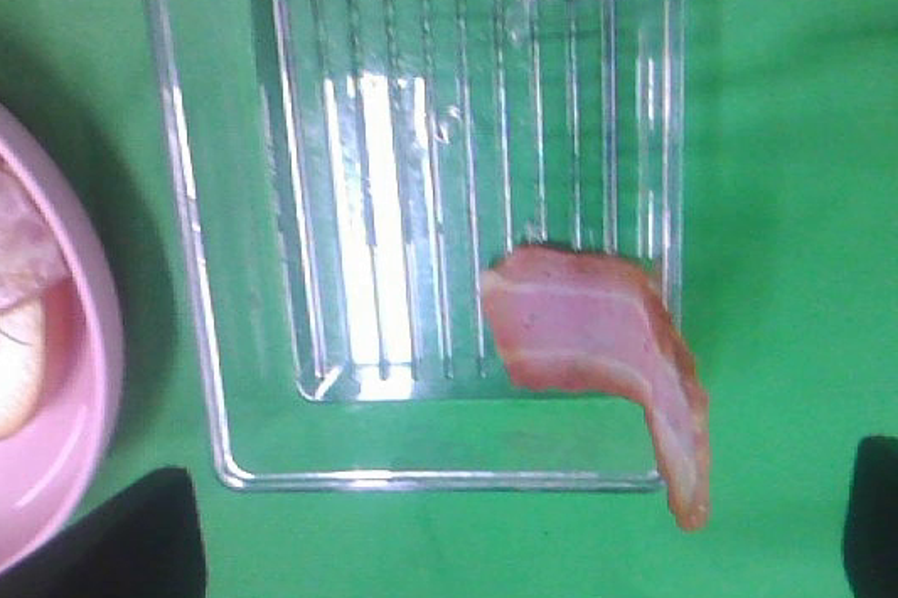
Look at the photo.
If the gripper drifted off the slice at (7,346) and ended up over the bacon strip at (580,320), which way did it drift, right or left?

Right

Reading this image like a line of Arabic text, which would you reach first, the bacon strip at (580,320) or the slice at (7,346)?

The bacon strip

